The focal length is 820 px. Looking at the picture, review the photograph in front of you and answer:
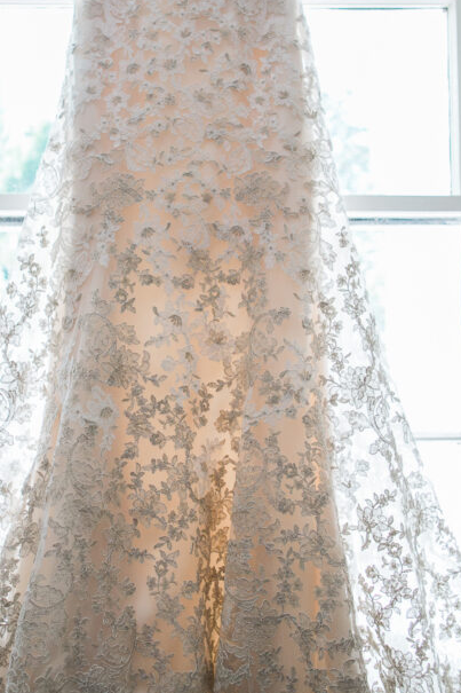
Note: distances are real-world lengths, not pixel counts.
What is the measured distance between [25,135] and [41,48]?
0.60 feet

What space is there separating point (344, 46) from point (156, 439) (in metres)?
0.96

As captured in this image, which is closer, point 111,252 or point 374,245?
point 111,252

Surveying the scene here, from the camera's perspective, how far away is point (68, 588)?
1064 millimetres

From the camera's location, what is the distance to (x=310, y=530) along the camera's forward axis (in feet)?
3.64

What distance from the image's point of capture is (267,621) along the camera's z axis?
108cm

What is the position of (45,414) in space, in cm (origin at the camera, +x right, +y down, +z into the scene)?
(-27, 10, 117)

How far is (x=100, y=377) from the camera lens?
1.11 metres

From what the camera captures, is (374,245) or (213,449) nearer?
(213,449)

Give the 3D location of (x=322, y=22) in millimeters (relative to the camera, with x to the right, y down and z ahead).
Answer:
(187, -661, 1638)

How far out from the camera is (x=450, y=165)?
165 centimetres

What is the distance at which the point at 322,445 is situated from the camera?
113 centimetres

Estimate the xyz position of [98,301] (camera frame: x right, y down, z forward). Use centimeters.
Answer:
(-18, -6, 113)

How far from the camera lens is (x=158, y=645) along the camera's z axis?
109cm

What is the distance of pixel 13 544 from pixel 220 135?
25.8 inches

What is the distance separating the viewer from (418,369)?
1.66 m

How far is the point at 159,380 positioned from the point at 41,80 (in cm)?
80

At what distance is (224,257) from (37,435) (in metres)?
0.39

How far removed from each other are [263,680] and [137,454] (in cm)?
33

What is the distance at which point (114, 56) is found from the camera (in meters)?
1.22
